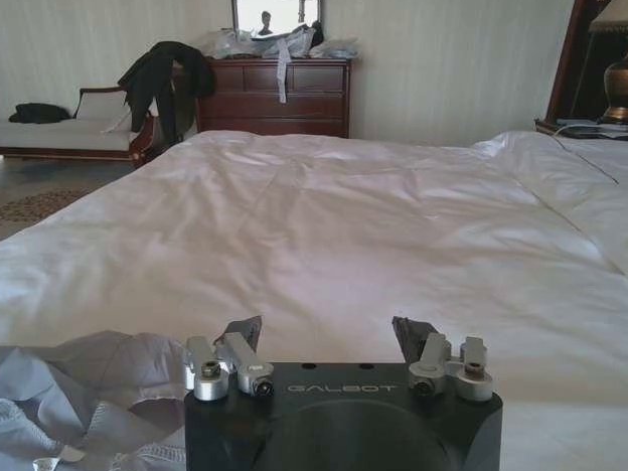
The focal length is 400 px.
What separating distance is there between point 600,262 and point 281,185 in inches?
26.07

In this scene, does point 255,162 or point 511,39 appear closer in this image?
point 255,162

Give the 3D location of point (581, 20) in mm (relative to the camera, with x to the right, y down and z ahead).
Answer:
(1894, -1525, 2804)

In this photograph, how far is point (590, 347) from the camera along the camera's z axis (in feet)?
1.44

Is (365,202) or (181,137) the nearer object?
(365,202)

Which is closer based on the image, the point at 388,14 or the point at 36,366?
the point at 36,366

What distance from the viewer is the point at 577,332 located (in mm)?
460

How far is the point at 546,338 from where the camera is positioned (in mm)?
451

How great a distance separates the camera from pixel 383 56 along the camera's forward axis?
313.8cm

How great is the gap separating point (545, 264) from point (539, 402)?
0.30m

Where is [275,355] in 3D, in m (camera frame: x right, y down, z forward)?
(-0.044, 0.136, 0.445)

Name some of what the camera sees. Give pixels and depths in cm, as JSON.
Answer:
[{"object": "shirt", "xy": [83, 397], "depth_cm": 33.0}]

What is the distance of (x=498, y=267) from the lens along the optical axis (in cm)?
59.2

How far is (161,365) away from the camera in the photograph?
383 mm

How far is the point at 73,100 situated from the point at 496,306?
409.4cm

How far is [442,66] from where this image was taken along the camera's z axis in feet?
10.25

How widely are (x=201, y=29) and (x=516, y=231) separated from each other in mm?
3255

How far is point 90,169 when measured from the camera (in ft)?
11.11
